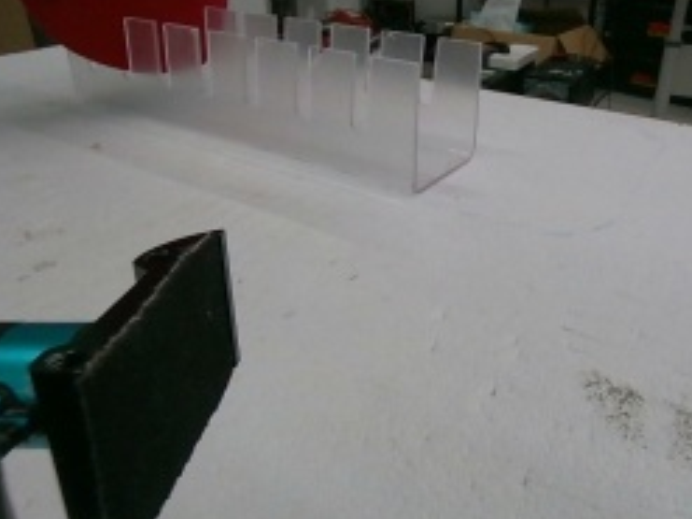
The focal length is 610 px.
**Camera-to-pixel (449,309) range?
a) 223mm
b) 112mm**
a

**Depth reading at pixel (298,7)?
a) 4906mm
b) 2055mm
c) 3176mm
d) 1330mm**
c

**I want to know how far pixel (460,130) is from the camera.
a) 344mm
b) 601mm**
a

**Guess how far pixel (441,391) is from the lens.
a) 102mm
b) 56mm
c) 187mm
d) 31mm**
c

